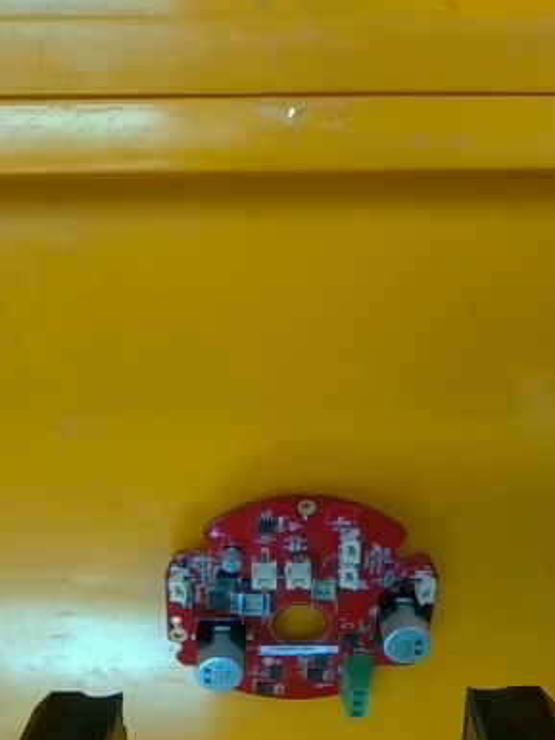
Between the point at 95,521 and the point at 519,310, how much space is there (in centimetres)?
15.7

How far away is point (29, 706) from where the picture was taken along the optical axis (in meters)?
0.282

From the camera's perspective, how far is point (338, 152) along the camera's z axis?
161 mm

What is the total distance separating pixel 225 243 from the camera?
22.9cm

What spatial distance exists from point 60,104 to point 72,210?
0.070m

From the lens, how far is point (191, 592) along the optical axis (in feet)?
0.837

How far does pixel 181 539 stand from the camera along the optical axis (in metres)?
0.260

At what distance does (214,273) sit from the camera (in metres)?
0.232

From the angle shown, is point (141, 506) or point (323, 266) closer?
point (323, 266)

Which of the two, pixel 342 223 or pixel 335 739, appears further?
pixel 335 739

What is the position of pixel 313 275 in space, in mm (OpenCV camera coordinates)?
(11, -29, 233)

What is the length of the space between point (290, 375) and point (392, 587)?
0.265 feet

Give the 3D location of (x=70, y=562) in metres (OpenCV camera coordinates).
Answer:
(-0.071, 0.066, 0.263)

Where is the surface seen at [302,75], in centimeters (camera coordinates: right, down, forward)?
(0.5, -6.1, 15.7)

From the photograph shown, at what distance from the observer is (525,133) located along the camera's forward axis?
161 millimetres

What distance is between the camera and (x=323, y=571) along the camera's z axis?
0.252 m

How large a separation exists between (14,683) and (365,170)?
0.742 ft

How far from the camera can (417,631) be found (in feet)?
0.814

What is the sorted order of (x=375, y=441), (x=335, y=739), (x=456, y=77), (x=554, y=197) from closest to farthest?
(x=456, y=77) < (x=554, y=197) < (x=375, y=441) < (x=335, y=739)

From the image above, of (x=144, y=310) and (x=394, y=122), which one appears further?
(x=144, y=310)

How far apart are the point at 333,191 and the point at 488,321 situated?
2.55 inches

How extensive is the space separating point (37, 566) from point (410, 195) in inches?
6.91

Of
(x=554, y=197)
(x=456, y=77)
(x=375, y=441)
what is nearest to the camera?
(x=456, y=77)
